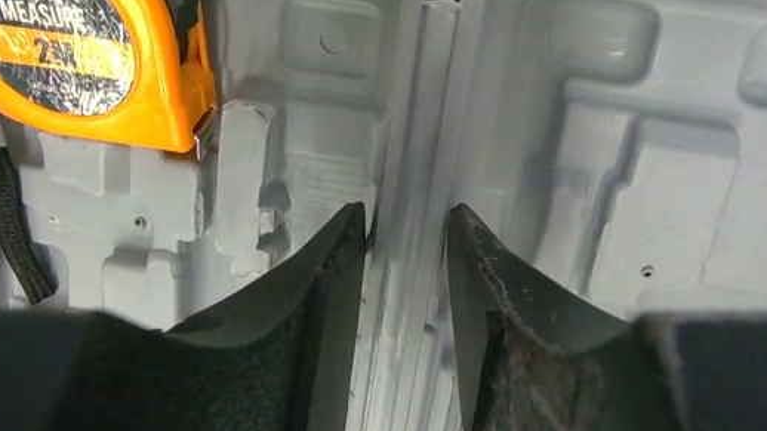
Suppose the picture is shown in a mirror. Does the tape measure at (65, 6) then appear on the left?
no
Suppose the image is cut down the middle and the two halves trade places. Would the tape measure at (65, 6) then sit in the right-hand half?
yes
